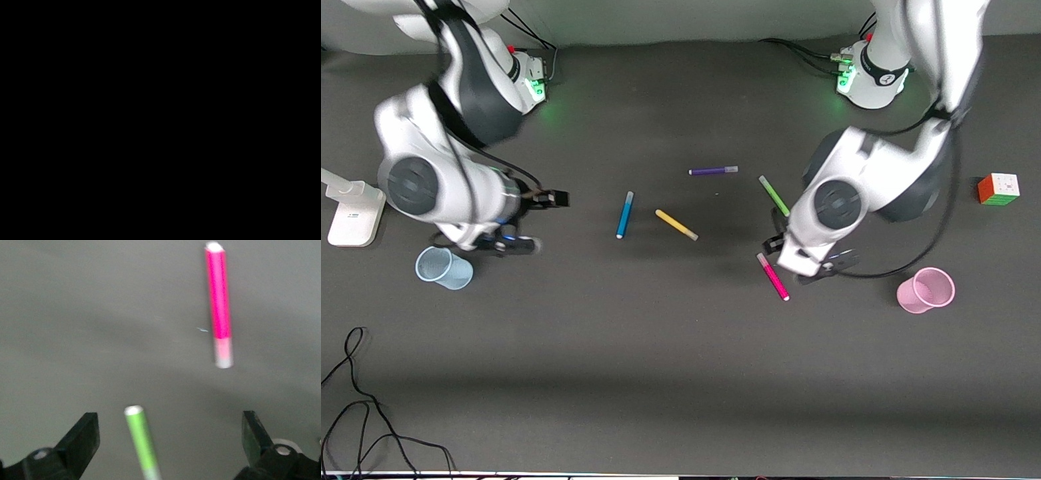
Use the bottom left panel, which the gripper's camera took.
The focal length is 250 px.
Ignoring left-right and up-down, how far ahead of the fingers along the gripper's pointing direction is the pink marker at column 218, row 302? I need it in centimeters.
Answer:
10.0 centimeters
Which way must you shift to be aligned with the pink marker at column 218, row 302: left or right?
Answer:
right
